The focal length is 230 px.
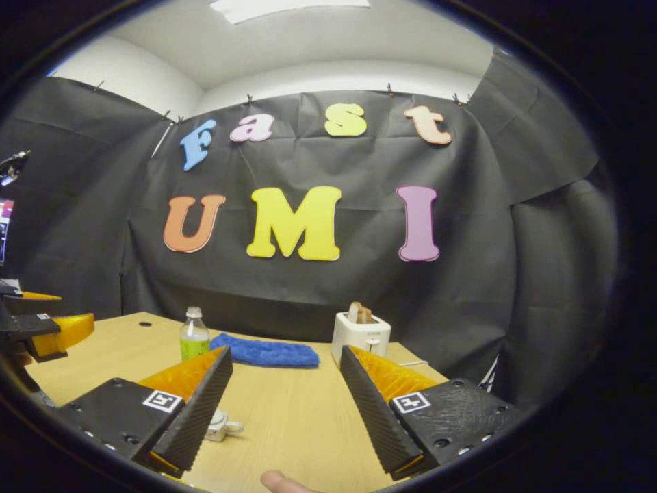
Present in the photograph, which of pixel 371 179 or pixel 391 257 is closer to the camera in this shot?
pixel 391 257

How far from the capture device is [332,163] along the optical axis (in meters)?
0.832

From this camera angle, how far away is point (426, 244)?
2.252 ft

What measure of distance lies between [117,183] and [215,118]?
2.390 ft

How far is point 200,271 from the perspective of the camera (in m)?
0.751

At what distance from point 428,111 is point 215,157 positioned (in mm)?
1128

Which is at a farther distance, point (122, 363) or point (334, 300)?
point (334, 300)

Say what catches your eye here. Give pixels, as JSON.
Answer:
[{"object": "teapot", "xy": [220, 426]}]

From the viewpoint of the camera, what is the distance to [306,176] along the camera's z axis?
0.823m

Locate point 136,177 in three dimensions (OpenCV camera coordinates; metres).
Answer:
(-1.067, -0.470, 0.845)

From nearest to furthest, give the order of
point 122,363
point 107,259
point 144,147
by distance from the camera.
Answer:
1. point 122,363
2. point 107,259
3. point 144,147

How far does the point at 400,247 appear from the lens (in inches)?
27.65

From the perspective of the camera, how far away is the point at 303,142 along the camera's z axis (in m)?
0.877

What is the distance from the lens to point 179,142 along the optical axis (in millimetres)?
962

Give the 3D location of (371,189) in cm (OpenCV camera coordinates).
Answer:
(16.5, -23.5, 77.7)

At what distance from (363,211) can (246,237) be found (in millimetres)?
439

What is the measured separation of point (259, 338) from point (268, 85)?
194.1 cm

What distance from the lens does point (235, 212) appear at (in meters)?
0.808
